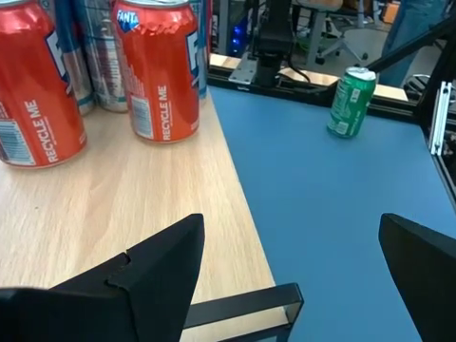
**Question:** What's the approach-axis offset to the red can at (12, 77) from the fingertips?
**Answer:** roughly 4.0in

**Question:** Is the silver-and-blue can at (74, 47) inside 5in of the manipulator's finger tips? (yes/no)
**Answer:** no

**Question:** sideways offset the red can at (12, 77) vs gripper
**Answer:** 6.6in to the left

**Question:** Does pointing the jaws straight at the red can at (12, 77) require an upward or a downward shift in the gripper camera image?
**Answer:** up

